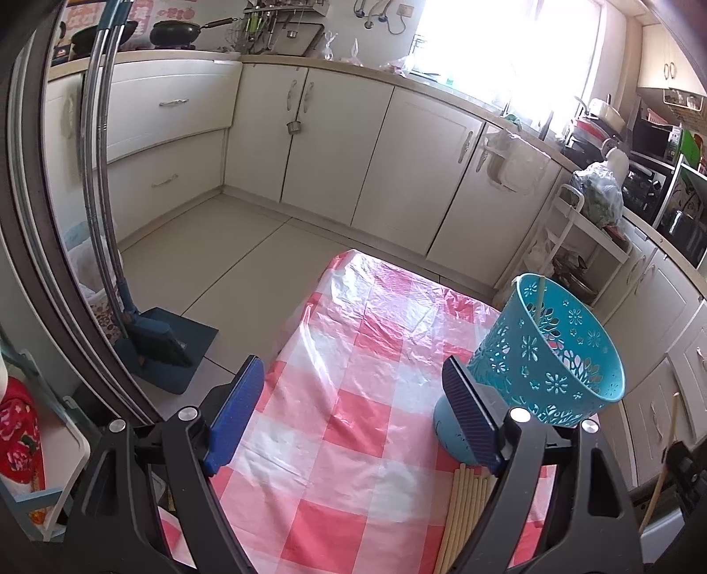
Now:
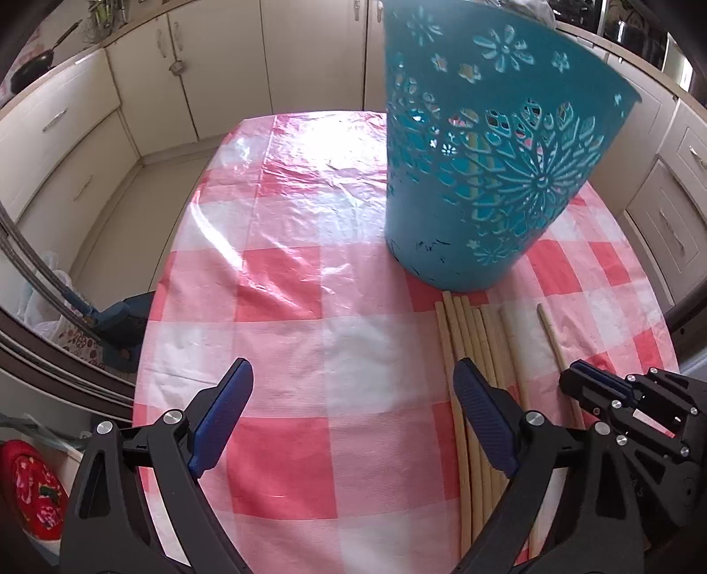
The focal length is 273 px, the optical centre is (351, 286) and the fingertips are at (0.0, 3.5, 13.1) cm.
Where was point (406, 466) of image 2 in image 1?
[402, 554]
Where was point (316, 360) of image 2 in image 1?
[370, 482]
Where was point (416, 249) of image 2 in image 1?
[453, 435]
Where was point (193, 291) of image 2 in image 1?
[294, 403]
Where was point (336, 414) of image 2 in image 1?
[373, 516]
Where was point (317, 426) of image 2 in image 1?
[359, 520]
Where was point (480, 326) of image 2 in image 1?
[475, 489]
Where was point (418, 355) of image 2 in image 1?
[430, 496]
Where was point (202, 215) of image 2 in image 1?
[310, 338]
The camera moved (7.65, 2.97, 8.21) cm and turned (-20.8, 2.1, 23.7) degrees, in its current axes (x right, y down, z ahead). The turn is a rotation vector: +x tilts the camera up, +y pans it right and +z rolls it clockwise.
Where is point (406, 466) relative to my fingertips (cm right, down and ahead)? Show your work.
In image 1: (402, 554)
Lens distortion: too large to triangulate
Depth ≈ 11.4 cm
Right of the camera ≈ 2.8 cm
Down from the camera ≈ 9.1 cm
From the fingertips = (right, down, depth) - fingertips = (2.8, 9.1, 11.4) - (0.0, 3.5, 13.1) = (2.8, 5.6, -1.7) cm
Between the fingers? no
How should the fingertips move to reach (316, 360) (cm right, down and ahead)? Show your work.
In image 1: (370, 482)
Lens distortion: too large to triangulate
Depth ≈ 14.4 cm
Right of the camera = (x - centre x) × depth / focal length = (316 - 351) × 14.4 / 273 = -1.8 cm
Down from the camera = (y - centre y) × depth / focal length = (360 - 286) × 14.4 / 273 = 3.9 cm
From the fingertips = (right, down, depth) - fingertips = (-1.8, 3.9, 14.4) - (0.0, 3.5, 13.1) = (-1.8, 0.4, 1.3) cm
Between the fingers? maybe
